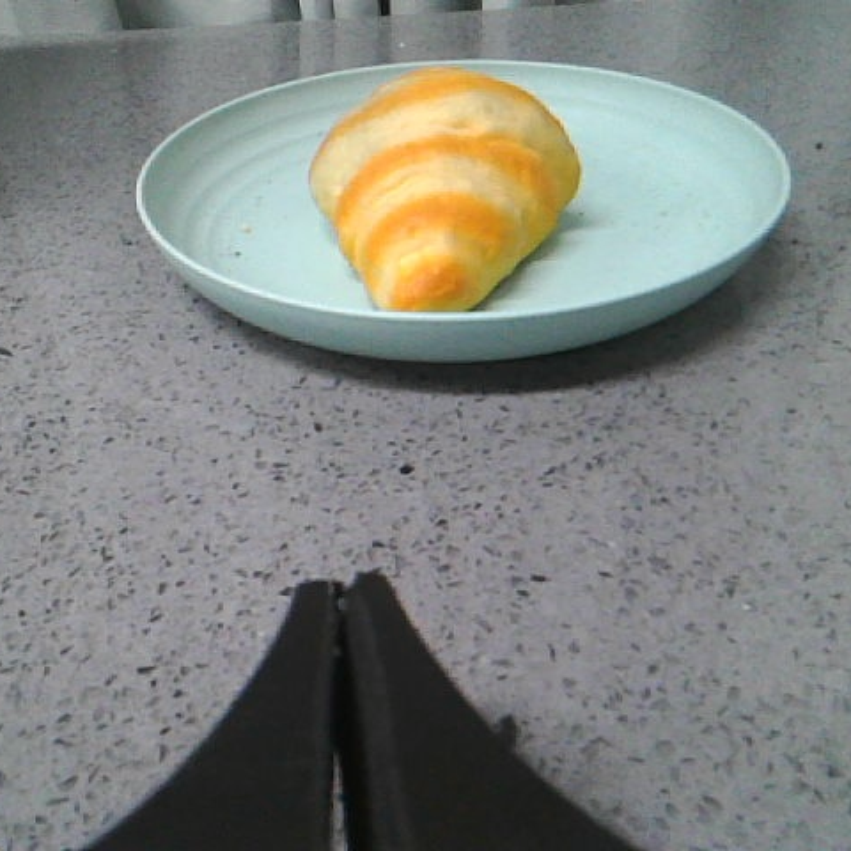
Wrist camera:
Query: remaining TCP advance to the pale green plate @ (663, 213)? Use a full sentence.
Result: Measured along the approach axis, the fingertips are short of the pale green plate @ (663, 213) by 19.0 cm.
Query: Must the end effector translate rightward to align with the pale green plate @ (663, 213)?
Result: yes
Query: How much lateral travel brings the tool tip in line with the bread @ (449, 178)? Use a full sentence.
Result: Seen from the wrist camera, the bread @ (449, 178) is offset from the fingertips by 2.9 cm to the right.
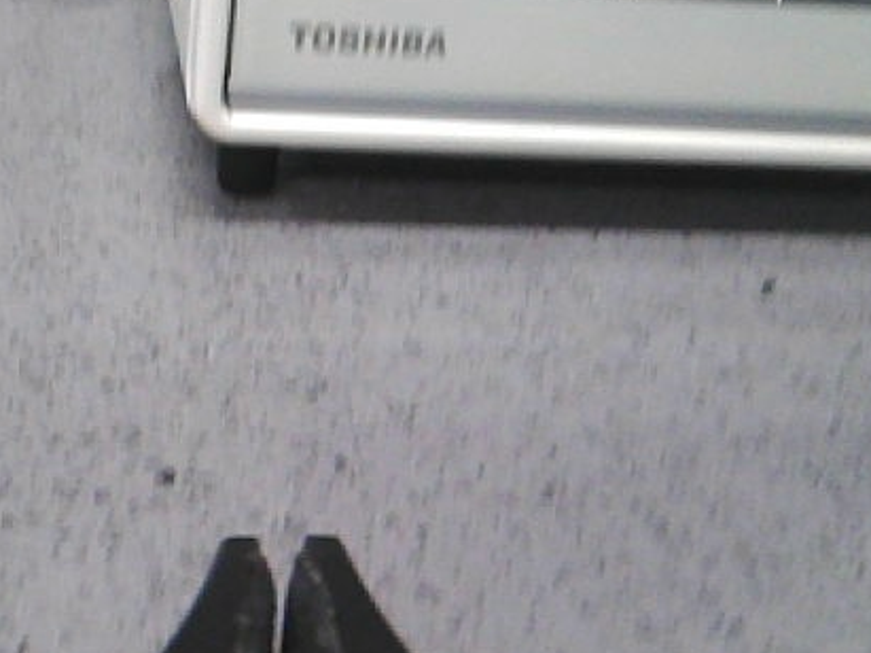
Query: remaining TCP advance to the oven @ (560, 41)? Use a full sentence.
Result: Measured along the approach axis, the fingertips are short of the oven @ (560, 41) by 17.9 cm.
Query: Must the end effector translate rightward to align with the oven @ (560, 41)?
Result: yes
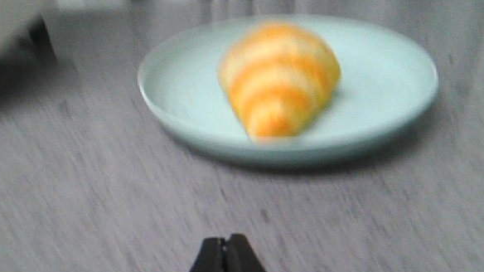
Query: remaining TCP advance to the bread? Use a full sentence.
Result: Measured along the approach axis, the fingertips are short of the bread by 15.5 cm.
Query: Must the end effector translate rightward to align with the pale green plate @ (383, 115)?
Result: yes
